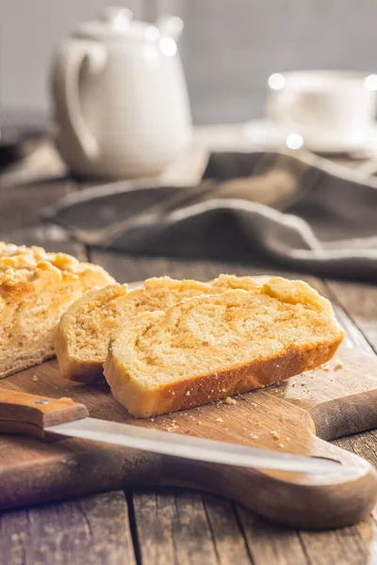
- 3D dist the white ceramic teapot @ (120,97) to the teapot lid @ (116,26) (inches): 3
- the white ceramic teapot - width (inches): 6
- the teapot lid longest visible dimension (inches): 3
